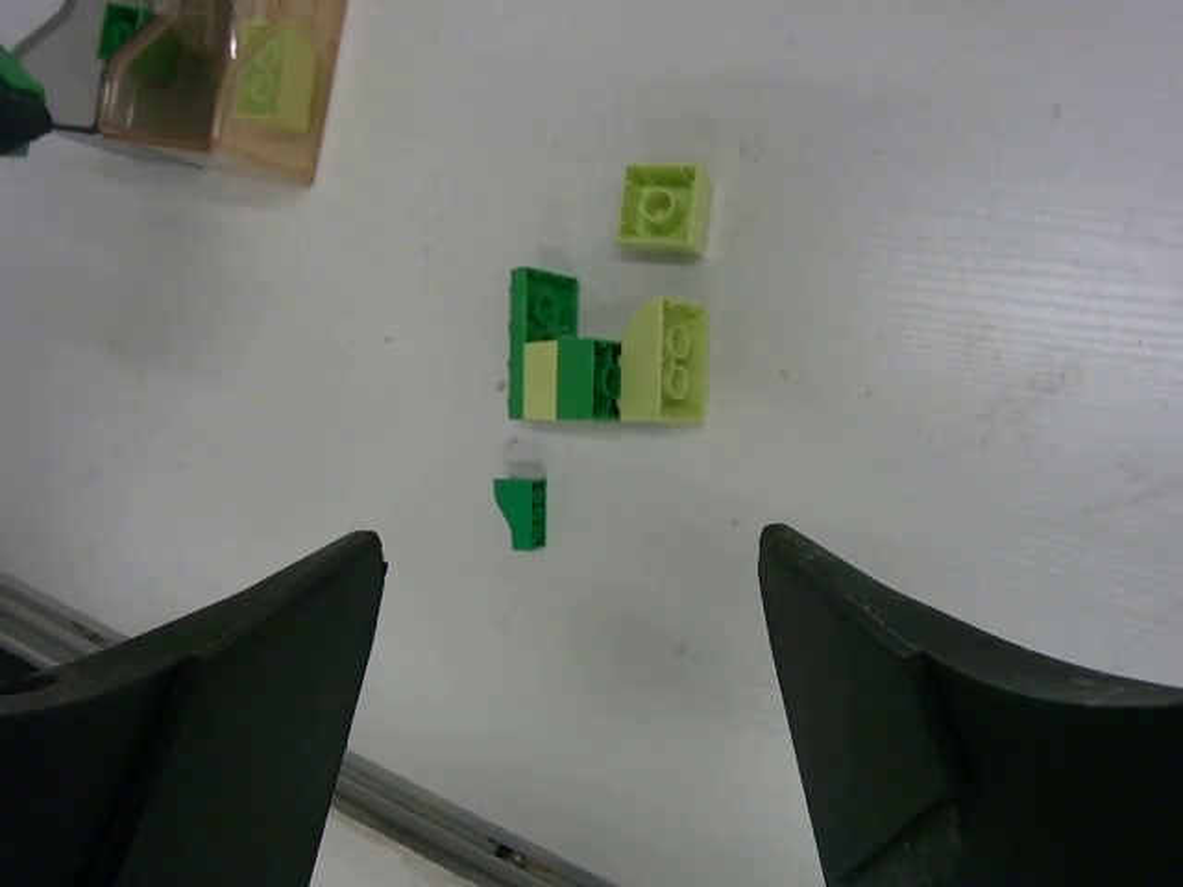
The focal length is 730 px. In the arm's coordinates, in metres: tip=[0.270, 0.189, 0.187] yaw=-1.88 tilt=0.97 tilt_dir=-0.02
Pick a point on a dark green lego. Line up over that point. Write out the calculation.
Dark green lego: pixel (588, 361)
Spot straight below the gripper: (739, 507)
Gap right in the image: about -0.046 m
Gap up in the image: about 0.057 m
Image right, in the arm's axes = (cos(yaw), sin(yaw)) = (cos(-1.88), sin(-1.88)) = (-0.304, -0.953)
Image up, in the arm's axes = (-sin(yaw), cos(yaw)) = (0.953, -0.304)
Move = gap right * image right + gap up * image up = -0.046 * (-0.304, -0.953) + 0.057 * (0.953, -0.304) = (0.068, 0.027) m
New position = tip + move = (0.270, 0.189) + (0.068, 0.027) = (0.338, 0.216) m
Distance to move = sqrt(0.068^2 + 0.027^2) = 0.073 m
Lined up before the move (within 0.02 m)? 0.073 >= 0.02, so no
